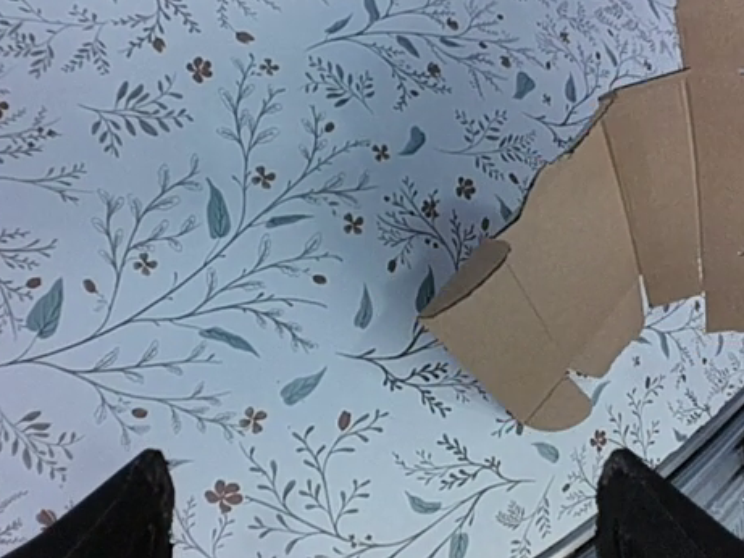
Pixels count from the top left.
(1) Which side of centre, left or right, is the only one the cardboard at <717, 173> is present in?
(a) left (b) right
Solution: b
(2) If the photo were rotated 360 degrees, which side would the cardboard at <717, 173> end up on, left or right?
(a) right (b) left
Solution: a
